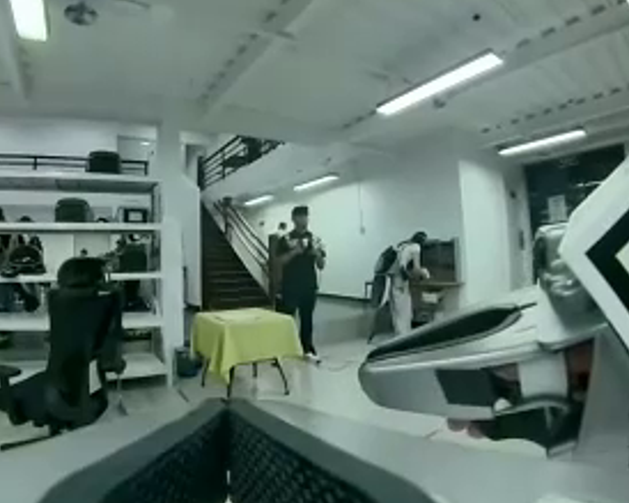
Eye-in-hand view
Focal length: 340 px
<question>Say which is nearer to the lens: the spot at pixel (x=455, y=240) or the spot at pixel (x=416, y=81).
A) the spot at pixel (x=455, y=240)
B) the spot at pixel (x=416, y=81)</question>
<answer>B) the spot at pixel (x=416, y=81)</answer>
<question>What's the depth of the spot at pixel (x=138, y=226) in this frame?
A) 13.28 meters
B) 4.62 meters
C) 2.73 meters
D) 7.84 meters</question>
<answer>C) 2.73 meters</answer>
<question>Range to the spot at pixel (x=439, y=95)?
A) 3.44 meters
B) 5.36 meters
C) 8.36 meters</question>
<answer>A) 3.44 meters</answer>
<question>What is the distance between the spot at pixel (x=138, y=226) and the spot at pixel (x=494, y=269), measured point to point?
A) 5.15 meters
B) 54.41 meters
C) 24.79 meters
D) 11.29 meters</question>
<answer>A) 5.15 meters</answer>
<question>Distance of the spot at pixel (x=412, y=178) from the lens?
A) 8.73 meters
B) 5.44 meters
C) 3.39 meters
D) 2.11 meters</question>
<answer>B) 5.44 meters</answer>
<question>Work out how far the spot at pixel (x=412, y=178) is from the spot at pixel (x=416, y=81).
A) 2.05 meters
B) 4.28 meters</question>
<answer>A) 2.05 meters</answer>
